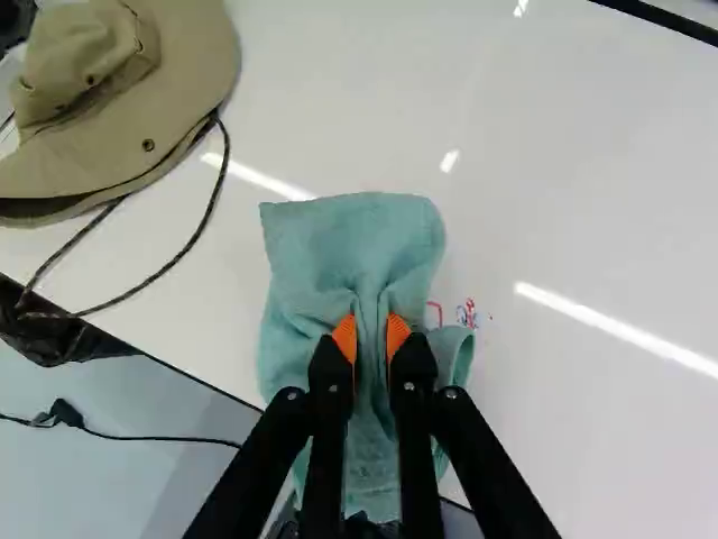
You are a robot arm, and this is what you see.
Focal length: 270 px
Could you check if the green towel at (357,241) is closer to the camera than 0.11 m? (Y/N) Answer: N
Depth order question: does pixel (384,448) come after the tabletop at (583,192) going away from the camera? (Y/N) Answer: N
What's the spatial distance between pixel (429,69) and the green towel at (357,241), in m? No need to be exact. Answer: 0.26
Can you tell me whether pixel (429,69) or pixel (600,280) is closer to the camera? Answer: pixel (600,280)
